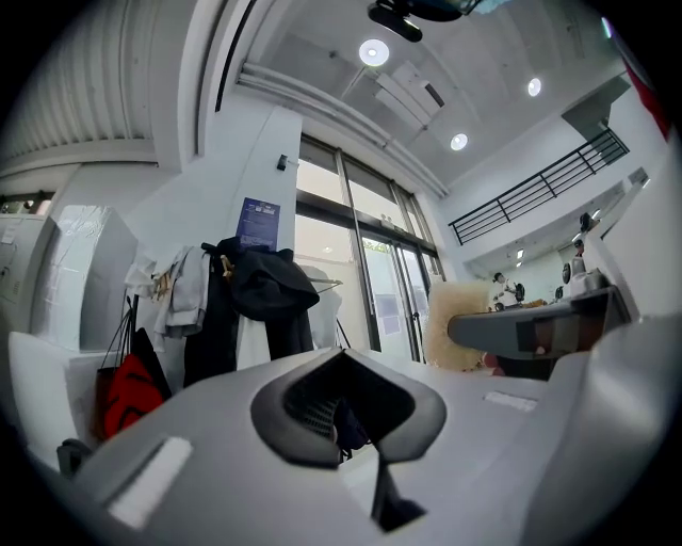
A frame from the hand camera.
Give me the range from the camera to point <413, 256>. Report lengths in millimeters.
Maybe 3068mm.
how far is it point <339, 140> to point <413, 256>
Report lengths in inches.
About 115.3in apart.
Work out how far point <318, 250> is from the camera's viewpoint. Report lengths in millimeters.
1875mm.
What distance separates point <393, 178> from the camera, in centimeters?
It's 397.4cm away.
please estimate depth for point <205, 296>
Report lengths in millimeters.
That's 544mm.
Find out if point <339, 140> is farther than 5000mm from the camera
no
